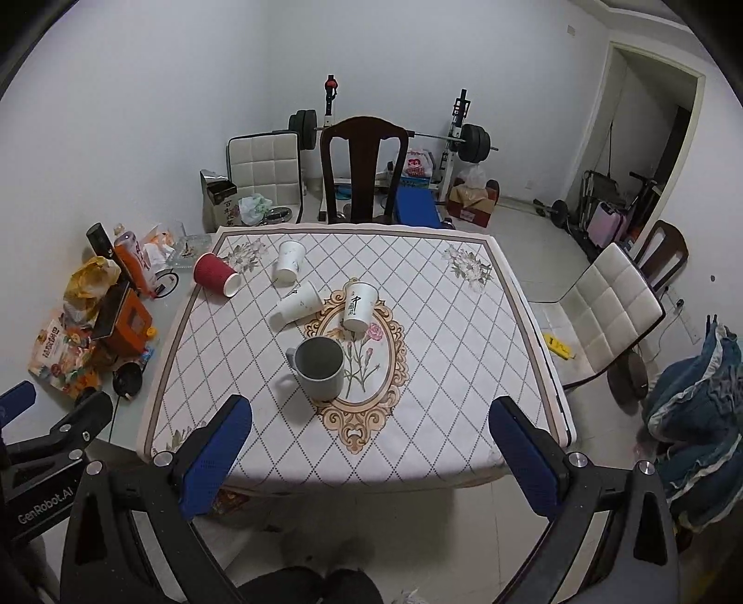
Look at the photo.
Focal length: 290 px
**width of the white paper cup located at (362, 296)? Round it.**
6 centimeters

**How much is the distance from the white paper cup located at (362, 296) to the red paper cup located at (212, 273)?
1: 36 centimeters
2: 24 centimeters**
1

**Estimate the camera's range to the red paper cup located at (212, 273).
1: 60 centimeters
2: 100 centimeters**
1

